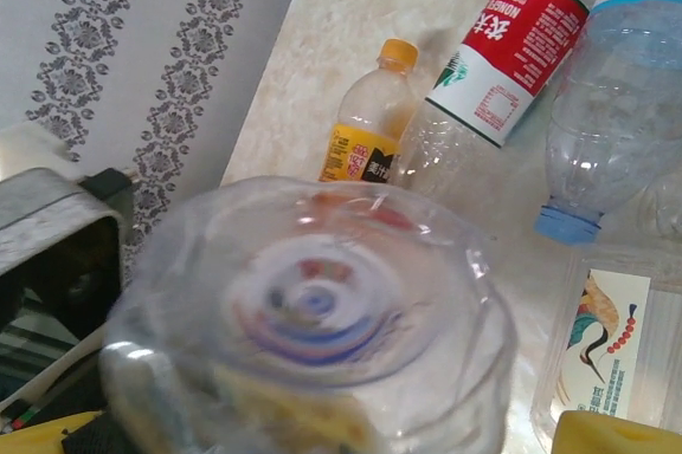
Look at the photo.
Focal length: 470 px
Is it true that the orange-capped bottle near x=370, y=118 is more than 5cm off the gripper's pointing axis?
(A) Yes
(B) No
(B)
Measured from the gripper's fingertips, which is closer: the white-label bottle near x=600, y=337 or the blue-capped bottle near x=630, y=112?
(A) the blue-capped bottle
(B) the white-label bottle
(B)
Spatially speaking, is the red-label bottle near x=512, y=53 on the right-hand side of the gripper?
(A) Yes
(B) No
(A)
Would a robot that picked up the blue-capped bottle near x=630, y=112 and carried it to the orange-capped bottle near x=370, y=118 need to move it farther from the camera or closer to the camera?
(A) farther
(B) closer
(A)
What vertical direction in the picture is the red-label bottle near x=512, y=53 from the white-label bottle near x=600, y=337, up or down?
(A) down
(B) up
(B)
